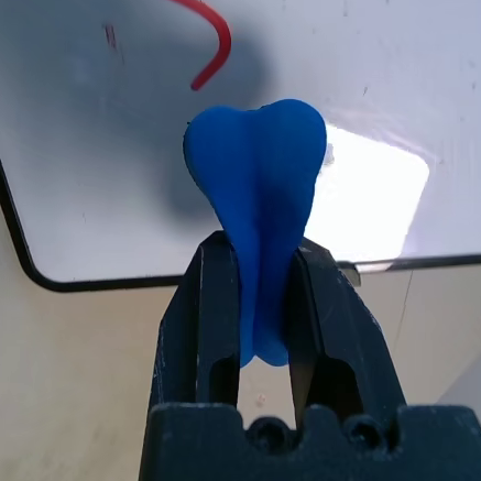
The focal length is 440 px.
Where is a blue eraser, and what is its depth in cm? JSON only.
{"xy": [258, 174], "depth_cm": 10.4}
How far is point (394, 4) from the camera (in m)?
0.129
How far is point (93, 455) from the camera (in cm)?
20.6
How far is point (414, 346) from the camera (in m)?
0.195
